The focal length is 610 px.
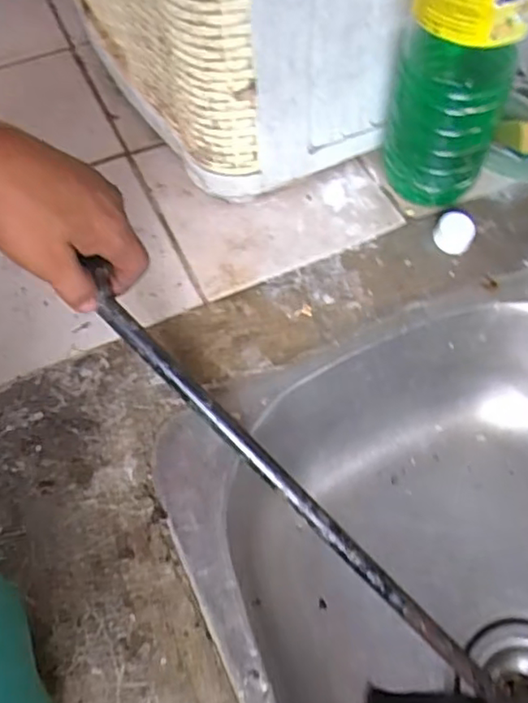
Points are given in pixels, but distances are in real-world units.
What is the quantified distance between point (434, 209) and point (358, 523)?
294 mm

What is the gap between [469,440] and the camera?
1.979 feet

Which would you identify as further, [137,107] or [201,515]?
[137,107]

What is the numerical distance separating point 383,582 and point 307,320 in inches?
8.05

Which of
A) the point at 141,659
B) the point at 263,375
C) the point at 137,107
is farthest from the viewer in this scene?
the point at 137,107

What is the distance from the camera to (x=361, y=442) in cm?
57.7

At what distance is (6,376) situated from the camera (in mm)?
478

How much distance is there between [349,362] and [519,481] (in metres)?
0.228

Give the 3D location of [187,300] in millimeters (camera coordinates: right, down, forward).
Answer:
(-63, -42, 503)

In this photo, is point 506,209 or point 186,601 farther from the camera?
point 506,209

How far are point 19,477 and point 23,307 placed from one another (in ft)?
0.474

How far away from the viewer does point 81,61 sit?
652 mm

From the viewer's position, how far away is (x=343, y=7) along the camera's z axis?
43.7 cm

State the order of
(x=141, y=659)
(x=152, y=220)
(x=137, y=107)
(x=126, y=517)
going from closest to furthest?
(x=141, y=659), (x=126, y=517), (x=152, y=220), (x=137, y=107)

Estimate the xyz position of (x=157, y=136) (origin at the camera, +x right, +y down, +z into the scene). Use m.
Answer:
(-0.104, -0.212, 0.591)

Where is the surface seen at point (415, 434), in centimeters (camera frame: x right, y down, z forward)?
(14.7, 7.9, 59.4)

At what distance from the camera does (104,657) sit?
0.386 metres

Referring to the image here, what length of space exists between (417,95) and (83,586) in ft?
1.380

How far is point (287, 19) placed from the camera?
415mm

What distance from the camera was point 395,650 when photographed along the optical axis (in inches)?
21.16

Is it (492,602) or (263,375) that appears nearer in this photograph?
(263,375)

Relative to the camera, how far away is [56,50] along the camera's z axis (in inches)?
26.59

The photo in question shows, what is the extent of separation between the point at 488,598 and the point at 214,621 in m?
0.276
